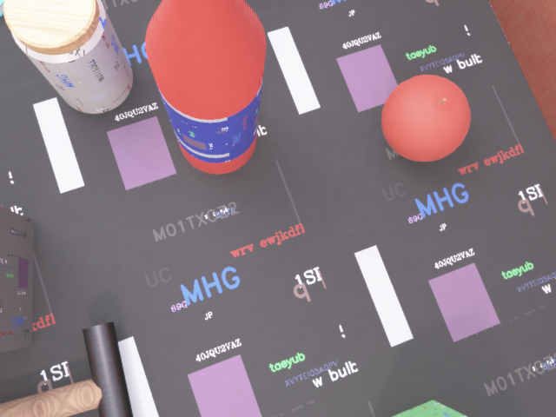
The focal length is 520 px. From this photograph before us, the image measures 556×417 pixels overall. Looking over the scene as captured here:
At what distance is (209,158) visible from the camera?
0.451m

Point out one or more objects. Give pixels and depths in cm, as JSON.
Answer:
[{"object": "jar", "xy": [73, 50], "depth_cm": 39.1}]

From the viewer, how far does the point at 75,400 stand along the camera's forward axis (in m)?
0.433

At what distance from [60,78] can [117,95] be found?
6.8cm

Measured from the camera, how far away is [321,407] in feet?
1.545

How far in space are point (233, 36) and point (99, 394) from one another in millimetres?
317

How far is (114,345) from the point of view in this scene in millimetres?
449

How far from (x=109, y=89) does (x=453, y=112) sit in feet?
1.004

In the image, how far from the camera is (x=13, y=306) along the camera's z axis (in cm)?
42.8

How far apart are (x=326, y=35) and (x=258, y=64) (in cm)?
24.1

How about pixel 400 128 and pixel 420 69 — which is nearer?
pixel 400 128

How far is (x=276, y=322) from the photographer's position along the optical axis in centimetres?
48.2

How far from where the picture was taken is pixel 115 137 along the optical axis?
0.503 metres

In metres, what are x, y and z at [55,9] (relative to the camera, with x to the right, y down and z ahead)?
(-0.164, -0.146, 0.382)

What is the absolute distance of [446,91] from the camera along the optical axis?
0.458 metres

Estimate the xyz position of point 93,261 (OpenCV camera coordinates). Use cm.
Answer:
(-17.1, 4.9, 48.0)

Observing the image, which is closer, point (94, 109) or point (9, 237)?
point (9, 237)
